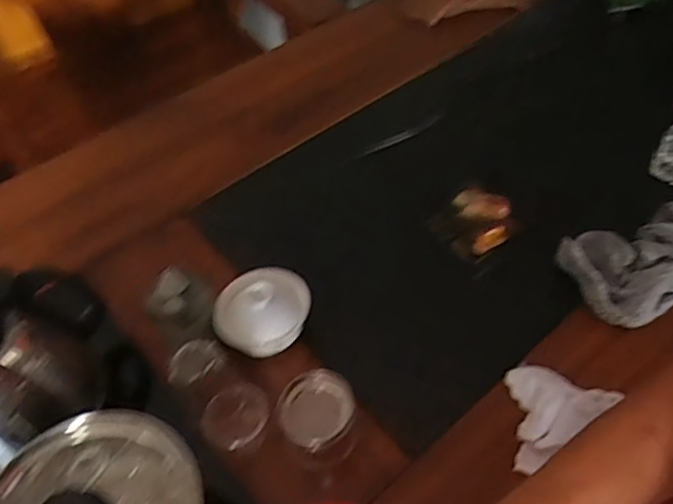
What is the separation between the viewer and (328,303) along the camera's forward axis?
2.209 ft

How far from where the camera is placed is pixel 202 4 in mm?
1467

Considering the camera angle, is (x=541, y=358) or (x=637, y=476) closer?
(x=637, y=476)

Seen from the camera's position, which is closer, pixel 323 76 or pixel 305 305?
pixel 305 305

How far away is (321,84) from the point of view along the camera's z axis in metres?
0.83

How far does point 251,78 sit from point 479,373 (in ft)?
1.59

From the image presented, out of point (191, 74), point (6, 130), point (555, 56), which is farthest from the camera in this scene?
point (191, 74)

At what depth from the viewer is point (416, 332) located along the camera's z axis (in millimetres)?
661

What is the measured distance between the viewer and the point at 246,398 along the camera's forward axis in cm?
53.5

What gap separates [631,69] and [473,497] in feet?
2.35

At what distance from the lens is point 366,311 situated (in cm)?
66.9

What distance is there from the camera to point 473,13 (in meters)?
0.90

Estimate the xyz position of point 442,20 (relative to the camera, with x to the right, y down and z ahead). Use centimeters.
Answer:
(16.6, -35.8, 91.0)

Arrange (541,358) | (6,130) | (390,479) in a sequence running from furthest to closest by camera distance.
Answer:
(6,130) → (541,358) → (390,479)

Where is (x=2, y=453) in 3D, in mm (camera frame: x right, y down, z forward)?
(-266, 164, 522)

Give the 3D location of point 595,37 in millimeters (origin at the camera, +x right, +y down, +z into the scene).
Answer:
(392, -326, 865)

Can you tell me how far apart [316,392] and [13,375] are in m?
0.24

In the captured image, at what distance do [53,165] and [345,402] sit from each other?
488mm

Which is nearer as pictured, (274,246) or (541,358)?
(541,358)

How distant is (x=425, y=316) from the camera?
2.165 feet

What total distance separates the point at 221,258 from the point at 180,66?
952 millimetres

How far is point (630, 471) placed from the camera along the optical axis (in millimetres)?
335

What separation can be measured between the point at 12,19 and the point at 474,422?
143.0 cm
